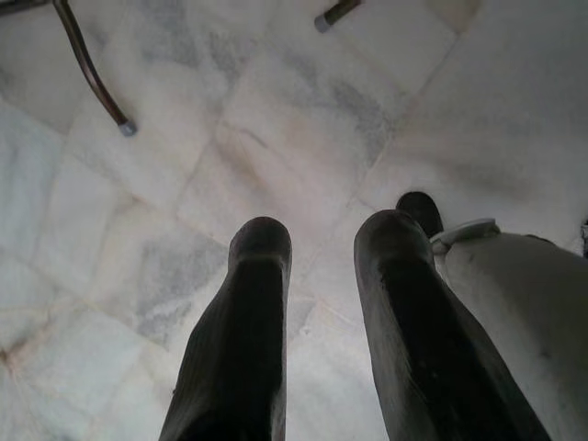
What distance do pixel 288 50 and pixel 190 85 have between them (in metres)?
0.18

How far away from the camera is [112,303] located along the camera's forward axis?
71.4 centimetres

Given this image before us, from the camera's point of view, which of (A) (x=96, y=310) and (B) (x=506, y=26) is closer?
(B) (x=506, y=26)

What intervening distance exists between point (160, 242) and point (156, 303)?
0.12 m

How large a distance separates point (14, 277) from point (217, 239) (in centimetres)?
45.5

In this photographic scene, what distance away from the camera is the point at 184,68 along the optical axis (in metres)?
0.63

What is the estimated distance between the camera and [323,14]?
56.7 centimetres

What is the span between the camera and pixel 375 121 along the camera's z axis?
584mm

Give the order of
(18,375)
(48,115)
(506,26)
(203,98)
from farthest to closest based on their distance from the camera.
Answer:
(18,375) > (48,115) > (203,98) > (506,26)

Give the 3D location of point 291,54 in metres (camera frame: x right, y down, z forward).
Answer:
(-0.010, -0.261, 0.599)

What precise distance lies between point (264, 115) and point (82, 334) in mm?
558

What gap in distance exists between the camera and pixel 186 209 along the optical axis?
65.9cm

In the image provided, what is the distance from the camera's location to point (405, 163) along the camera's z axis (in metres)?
0.58

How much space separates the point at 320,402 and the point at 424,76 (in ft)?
1.85

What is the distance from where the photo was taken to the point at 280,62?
23.75 inches

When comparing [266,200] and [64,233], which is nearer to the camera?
[266,200]

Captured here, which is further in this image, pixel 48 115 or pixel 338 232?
pixel 48 115

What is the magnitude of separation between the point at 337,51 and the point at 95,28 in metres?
0.43

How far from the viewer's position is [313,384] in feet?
2.14

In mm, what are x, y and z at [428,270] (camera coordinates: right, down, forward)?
(26, 11, 76)

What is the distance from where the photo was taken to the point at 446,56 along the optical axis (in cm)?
55.8

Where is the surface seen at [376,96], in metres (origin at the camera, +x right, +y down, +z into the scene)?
(0.121, -0.189, 0.581)

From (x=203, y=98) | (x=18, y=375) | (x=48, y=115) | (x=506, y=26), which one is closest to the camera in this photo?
(x=506, y=26)
